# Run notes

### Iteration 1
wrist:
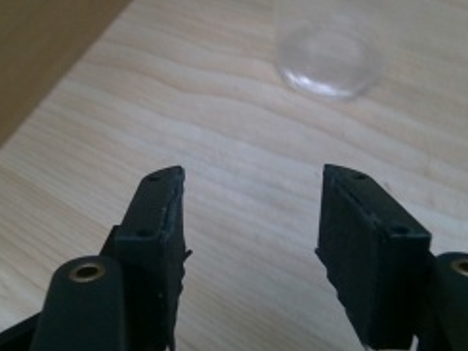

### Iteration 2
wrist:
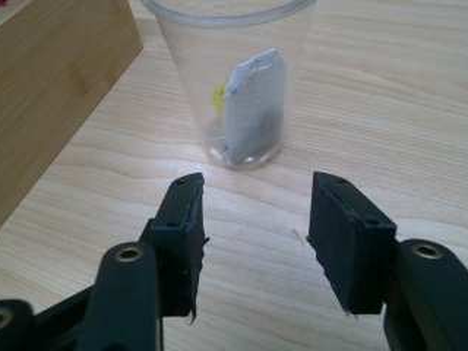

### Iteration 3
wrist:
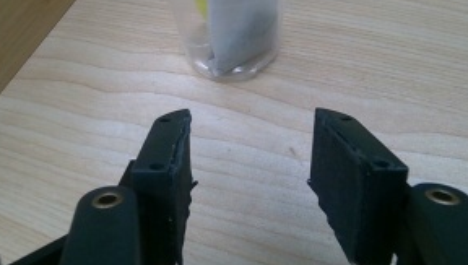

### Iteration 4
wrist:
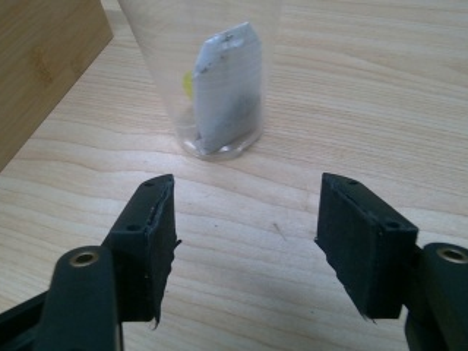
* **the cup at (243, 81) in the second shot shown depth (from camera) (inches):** 5.2
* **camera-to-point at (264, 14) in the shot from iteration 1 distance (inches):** 8.1
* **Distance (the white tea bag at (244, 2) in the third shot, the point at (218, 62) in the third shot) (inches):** 1.3
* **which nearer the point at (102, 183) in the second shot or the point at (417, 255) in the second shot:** point at (417, 255) in the second shot
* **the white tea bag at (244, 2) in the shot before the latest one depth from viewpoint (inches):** 5.4
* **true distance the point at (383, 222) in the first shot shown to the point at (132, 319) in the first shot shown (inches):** 1.9
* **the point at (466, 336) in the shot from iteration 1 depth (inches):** 2.2
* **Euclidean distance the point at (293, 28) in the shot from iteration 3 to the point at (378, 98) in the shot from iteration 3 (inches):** 2.3
